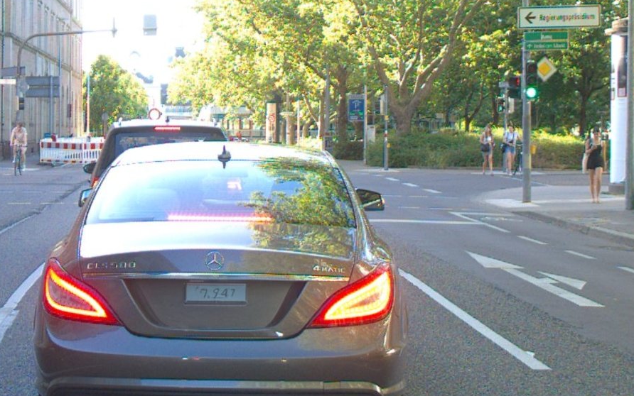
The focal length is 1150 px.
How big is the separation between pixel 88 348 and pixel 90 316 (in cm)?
14

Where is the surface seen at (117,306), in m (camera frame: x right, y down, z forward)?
(-0.87, 0.45, 4.98)

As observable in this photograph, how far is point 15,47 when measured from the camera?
2251 inches

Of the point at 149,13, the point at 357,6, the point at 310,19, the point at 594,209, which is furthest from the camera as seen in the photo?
the point at 310,19

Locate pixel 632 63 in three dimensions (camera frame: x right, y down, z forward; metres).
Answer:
(7.74, -3.19, 28.99)

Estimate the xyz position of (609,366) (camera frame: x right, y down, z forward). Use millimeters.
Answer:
(1953, 1074, 8015)

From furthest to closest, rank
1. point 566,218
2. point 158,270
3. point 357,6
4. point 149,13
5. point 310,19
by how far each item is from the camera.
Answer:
point 310,19, point 357,6, point 149,13, point 566,218, point 158,270

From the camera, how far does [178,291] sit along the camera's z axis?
5.00 meters

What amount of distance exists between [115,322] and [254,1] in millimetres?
69234

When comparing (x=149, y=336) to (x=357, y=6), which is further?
(x=357, y=6)

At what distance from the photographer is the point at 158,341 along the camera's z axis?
4987 mm

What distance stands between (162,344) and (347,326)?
0.80 metres

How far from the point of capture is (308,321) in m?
5.05

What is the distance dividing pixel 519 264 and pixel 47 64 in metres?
59.3

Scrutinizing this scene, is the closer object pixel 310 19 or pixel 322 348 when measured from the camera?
pixel 322 348

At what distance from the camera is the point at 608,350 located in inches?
340

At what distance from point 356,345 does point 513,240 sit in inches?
514

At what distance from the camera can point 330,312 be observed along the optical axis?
4841 mm

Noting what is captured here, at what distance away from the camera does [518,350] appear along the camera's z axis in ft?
27.5

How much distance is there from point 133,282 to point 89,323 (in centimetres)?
25

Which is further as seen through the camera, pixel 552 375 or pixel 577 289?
pixel 577 289

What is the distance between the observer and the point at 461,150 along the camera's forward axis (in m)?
50.4

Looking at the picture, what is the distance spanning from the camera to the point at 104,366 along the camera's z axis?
4930 mm
